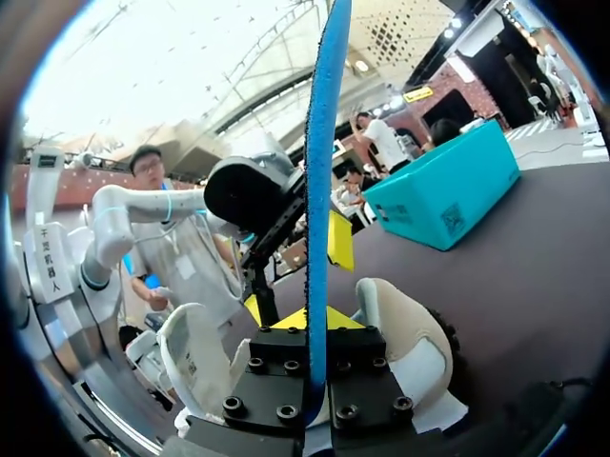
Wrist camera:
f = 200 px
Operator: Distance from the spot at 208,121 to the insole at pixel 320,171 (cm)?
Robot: Roughly 612.9 cm
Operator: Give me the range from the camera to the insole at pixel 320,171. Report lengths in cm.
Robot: Roughly 5.5 cm
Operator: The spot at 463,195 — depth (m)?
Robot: Roughly 0.269 m
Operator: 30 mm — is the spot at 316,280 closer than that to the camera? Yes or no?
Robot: No
